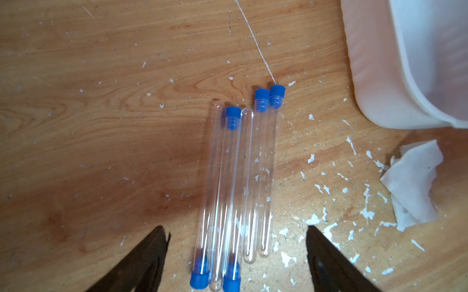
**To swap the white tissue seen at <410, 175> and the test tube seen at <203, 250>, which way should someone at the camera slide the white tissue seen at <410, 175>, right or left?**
left

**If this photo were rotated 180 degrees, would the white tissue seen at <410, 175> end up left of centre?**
yes

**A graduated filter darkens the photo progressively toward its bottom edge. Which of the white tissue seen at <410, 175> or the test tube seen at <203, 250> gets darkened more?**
the test tube

